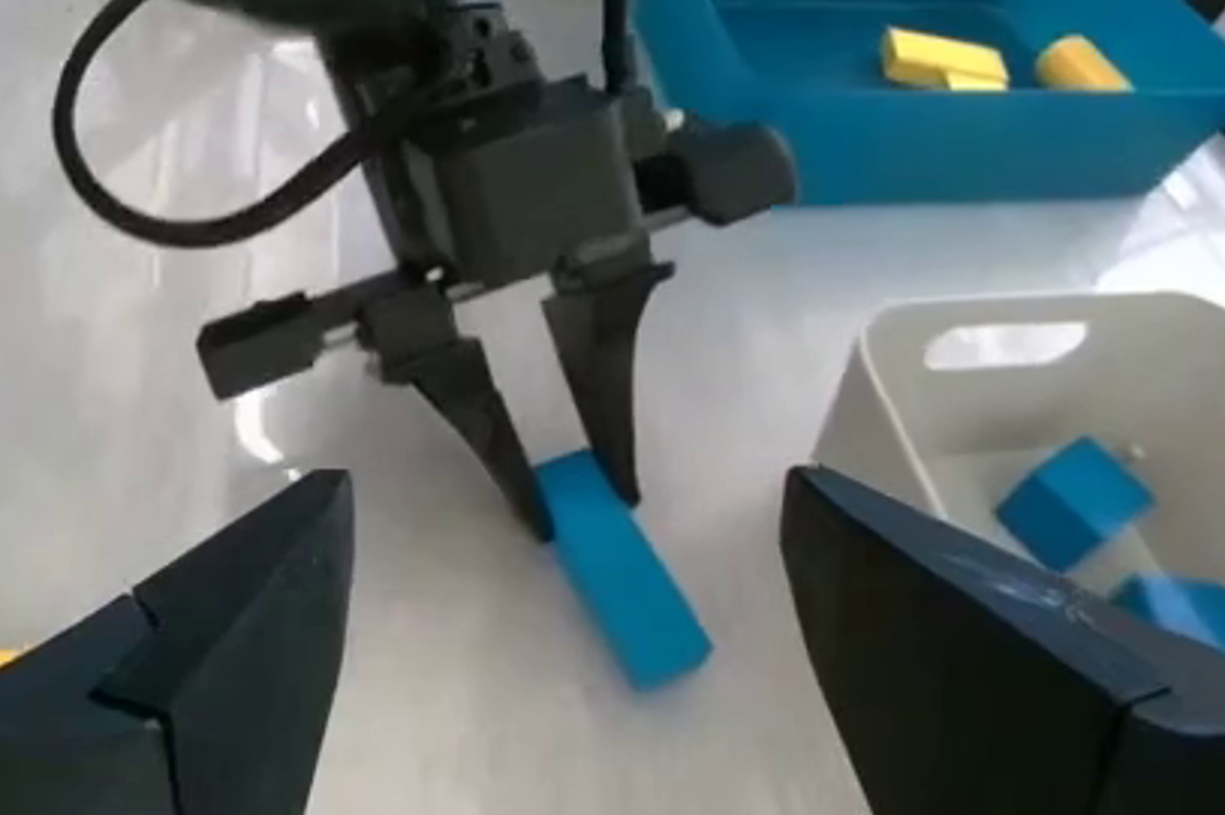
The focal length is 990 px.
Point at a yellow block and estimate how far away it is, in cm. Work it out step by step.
Position in the image: (922, 58)
Edge pixels: (884, 52), (1005, 77)
Span in pixels = sqrt((1005 - 884)^2 + (77 - 52)^2) = 124 px
Physical span: about 6.4 cm
Depth = focal length * physical span / span in pixels = 990 * 6.4 / 124 = 51.1 cm
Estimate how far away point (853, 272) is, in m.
0.414
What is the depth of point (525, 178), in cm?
22.2
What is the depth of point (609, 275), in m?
0.280
